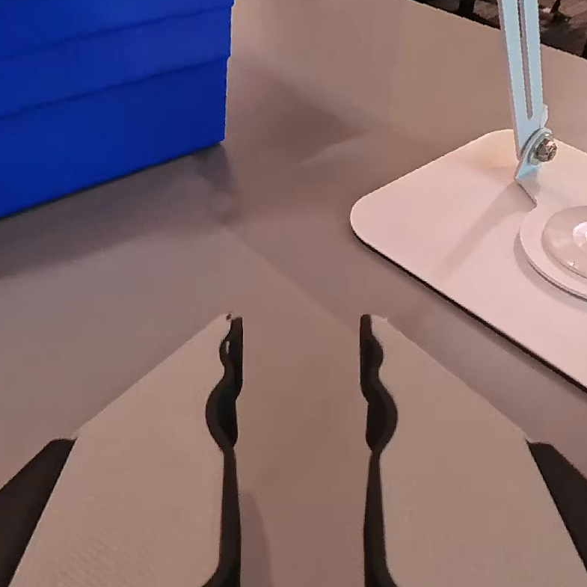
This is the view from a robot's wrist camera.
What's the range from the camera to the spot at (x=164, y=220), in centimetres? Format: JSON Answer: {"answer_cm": 32.9}
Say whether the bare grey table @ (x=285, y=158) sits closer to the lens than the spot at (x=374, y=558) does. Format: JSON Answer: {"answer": false}
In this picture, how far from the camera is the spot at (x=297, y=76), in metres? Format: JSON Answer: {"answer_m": 0.465}
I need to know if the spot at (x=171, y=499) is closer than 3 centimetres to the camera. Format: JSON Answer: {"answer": false}
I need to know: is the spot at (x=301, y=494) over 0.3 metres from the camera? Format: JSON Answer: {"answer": false}
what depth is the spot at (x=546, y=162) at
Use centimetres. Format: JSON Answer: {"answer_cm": 34.8}
